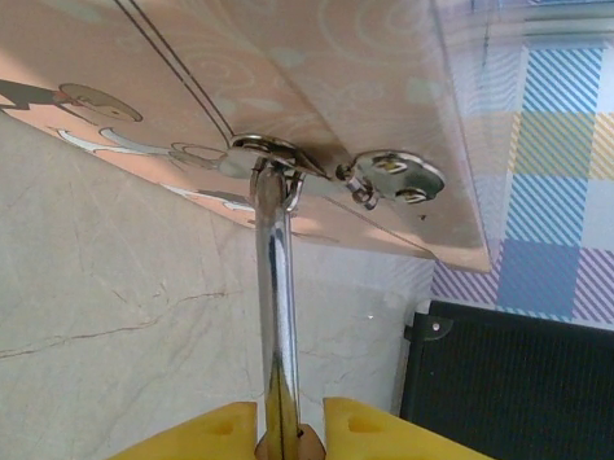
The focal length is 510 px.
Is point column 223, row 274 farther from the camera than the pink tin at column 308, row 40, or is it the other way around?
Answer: Looks like point column 223, row 274.
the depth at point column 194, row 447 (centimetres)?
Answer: 7.1 centimetres.
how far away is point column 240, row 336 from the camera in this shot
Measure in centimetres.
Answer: 19.6 centimetres, roughly.
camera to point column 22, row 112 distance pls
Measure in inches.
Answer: 3.6 inches or so.
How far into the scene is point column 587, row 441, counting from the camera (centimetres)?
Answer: About 42.1 centimetres.
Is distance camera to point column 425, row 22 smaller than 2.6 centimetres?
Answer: No
